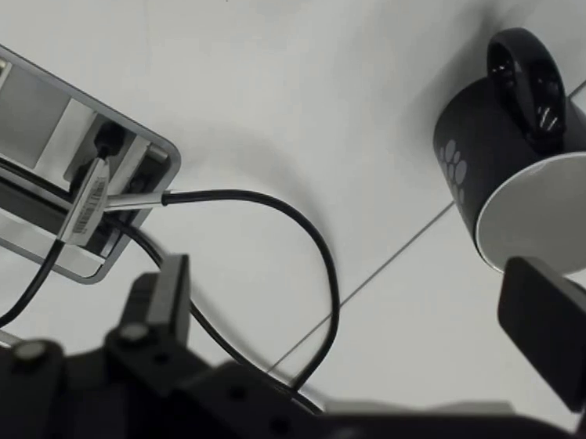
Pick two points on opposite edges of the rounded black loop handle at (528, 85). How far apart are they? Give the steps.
Actual size ≈ 6.4 cm
Edge pixels: (504, 29), (552, 142)
Size in pixels = √((552 − 504)² + (142 − 29)²) = 123 px
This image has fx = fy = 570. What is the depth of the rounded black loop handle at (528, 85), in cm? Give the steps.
Distance = focal length × actual size / size in pixels = 570 × 6.4 / 123 = 29.7 cm
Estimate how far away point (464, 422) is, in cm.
9.5
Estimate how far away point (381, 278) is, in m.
0.458
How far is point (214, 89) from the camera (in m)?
0.369
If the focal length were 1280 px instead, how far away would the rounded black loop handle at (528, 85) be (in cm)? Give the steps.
Distance = focal length × actual size / size in pixels = 1280 × 6.4 / 123 = 66.6 cm
